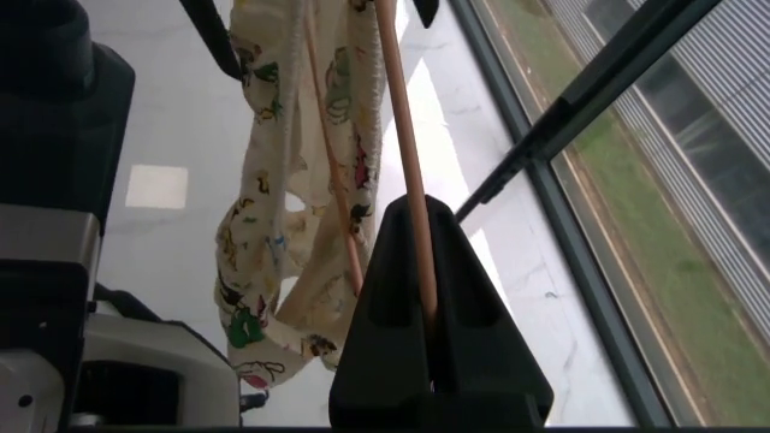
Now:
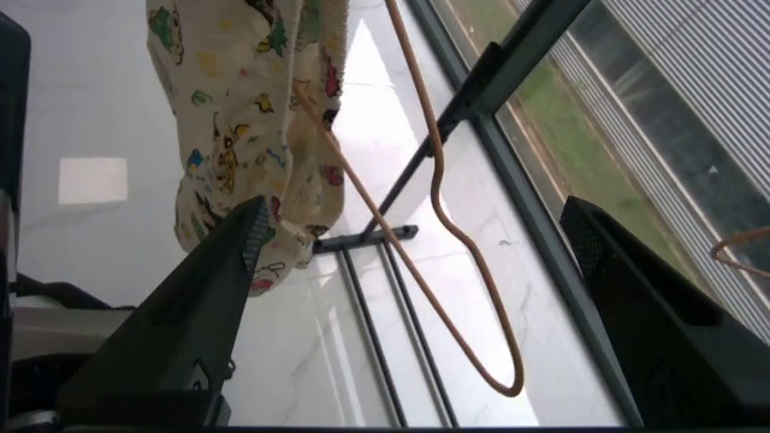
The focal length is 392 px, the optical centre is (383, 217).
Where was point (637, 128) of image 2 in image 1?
[701, 183]
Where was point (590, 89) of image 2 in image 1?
[650, 138]
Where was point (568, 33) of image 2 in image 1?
[633, 84]
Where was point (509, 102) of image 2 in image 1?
[565, 150]
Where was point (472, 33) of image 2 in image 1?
[529, 74]
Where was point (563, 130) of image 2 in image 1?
[619, 179]
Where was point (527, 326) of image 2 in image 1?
[569, 382]
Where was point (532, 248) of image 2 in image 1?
[578, 298]
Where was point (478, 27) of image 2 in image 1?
[535, 68]
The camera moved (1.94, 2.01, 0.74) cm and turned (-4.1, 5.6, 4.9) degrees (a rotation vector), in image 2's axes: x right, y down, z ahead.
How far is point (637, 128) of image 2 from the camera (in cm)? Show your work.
In image 1: (701, 183)
Lens distortion: small
Corrected for the turn = (701, 183) rotated by (4.1, -5.6, -4.9) degrees = (640, 134)
Parallax in y = 134 − 128 = 6 px, too small to triangulate
Estimated depth ≈ 124.7 cm
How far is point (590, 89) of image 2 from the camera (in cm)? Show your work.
In image 1: (650, 138)
Lens distortion: small
Corrected for the turn = (650, 138) rotated by (4.1, -5.6, -4.9) degrees = (593, 94)
Parallax in y = 94 − 89 = 5 px, too small to triangulate
Estimated depth ≈ 137.2 cm
